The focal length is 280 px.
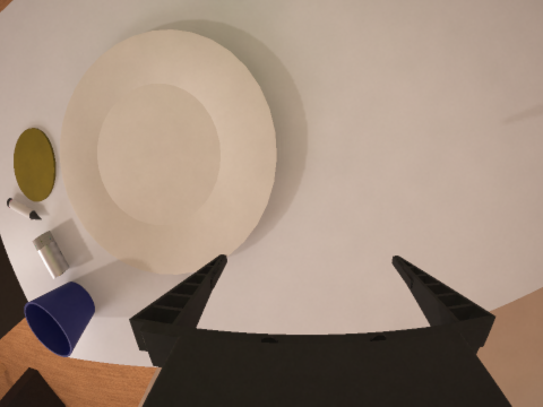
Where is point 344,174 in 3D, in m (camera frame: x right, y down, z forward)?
(0.074, -0.029, 0.276)

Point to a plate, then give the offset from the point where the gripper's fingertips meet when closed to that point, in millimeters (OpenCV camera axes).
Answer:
(167,152), offset (-131, -86, 120)

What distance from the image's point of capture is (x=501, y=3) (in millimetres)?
202

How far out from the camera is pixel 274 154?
0.858 ft

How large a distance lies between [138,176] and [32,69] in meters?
0.250

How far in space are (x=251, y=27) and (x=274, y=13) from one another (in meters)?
0.028

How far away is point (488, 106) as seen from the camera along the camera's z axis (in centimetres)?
24.2

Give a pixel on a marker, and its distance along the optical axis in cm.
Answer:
(23, 209), 30.3 cm

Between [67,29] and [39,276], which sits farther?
[39,276]

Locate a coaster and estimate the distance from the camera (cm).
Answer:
(34, 164), 29.3 cm

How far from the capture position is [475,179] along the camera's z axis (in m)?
0.265

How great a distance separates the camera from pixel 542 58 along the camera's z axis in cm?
21.2

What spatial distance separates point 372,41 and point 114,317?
19.02 inches

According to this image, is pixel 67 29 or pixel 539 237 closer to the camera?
pixel 67 29

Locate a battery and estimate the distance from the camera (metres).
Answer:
[51,254], 0.302 metres

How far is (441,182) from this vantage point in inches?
10.64

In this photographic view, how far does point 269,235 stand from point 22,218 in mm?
395

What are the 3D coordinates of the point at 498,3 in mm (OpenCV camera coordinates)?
(278, -252, 203)

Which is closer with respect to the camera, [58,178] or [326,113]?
[326,113]

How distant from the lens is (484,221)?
0.909 ft

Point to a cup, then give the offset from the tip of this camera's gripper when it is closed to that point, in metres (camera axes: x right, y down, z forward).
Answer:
[67, 312], offset (-0.292, 0.108, 0.124)

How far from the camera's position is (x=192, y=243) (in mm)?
295
